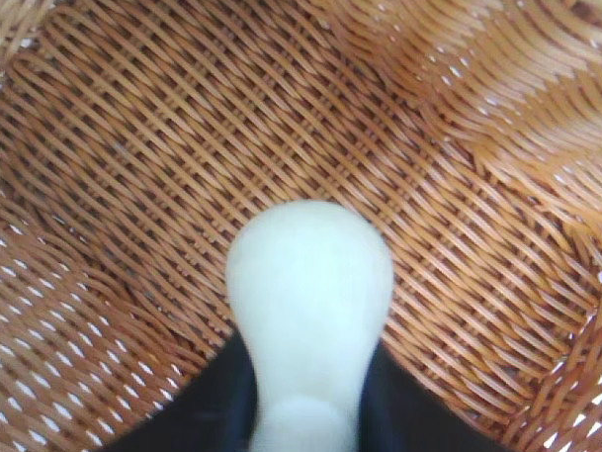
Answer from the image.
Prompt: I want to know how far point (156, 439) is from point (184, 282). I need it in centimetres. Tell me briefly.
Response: The actual distance between point (156, 439) and point (184, 282) is close to 11.4 centimetres.

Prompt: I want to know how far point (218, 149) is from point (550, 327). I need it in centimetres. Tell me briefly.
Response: The actual distance between point (218, 149) and point (550, 327) is close to 13.4 centimetres.

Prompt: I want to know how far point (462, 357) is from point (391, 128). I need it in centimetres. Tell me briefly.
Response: The actual distance between point (462, 357) and point (391, 128) is close to 8.6 centimetres.

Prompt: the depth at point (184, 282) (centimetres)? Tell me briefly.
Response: The depth of point (184, 282) is 18.1 centimetres.

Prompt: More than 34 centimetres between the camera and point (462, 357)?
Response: no

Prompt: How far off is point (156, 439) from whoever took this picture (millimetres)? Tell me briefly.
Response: The estimated depth of point (156, 439) from the camera is 69 millimetres.

